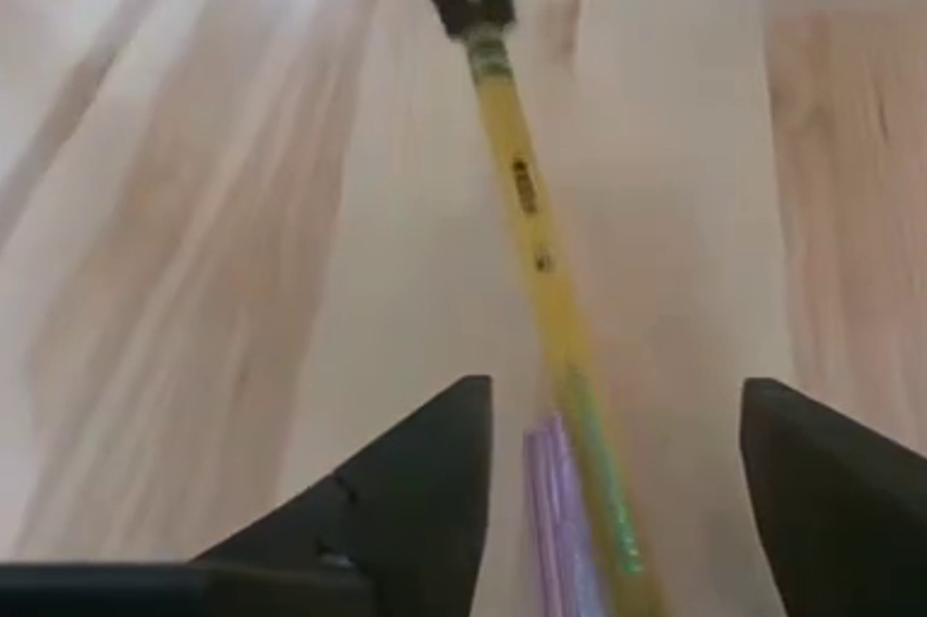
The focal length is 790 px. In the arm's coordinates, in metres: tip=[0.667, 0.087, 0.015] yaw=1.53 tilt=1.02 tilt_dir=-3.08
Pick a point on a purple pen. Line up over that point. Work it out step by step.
Purple pen: pixel (555, 497)
Going straight down, the gripper lands at: (631, 464)
Gap right in the picture ≈ -0.013 m
Gap up in the picture ≈ -0.005 m
Picture right, in the arm's axes = (cos(yaw), sin(yaw)) = (cos(1.53), sin(1.53)) = (0.041, 0.999)
Picture up, in the arm's axes = (-sin(yaw), cos(yaw)) = (-0.999, 0.041)
Move = gap right × picture right + gap up × picture up = -0.013 × (0.041, 0.999) + (-0.005) × (-0.999, 0.041) = (0.004, -0.013) m
New position = tip + move = (0.667, 0.087) + (0.004, -0.013) = (0.671, 0.074) m
Distance to move = √(0.004² + (-0.013)²) = 0.014 m
Lined up already (within 0.02 m)? 0.014 < 0.02, so yes
